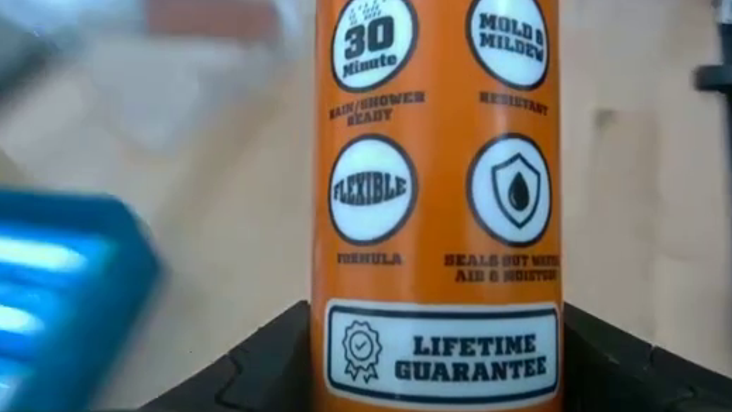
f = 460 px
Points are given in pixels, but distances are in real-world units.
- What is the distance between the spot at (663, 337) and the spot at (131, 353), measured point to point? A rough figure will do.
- 345 mm
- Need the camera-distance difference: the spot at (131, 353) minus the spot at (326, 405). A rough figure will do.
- 237 mm
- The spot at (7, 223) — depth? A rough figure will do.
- 350 mm
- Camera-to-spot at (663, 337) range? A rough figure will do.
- 265 mm
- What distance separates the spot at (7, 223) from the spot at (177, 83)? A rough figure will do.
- 230 mm
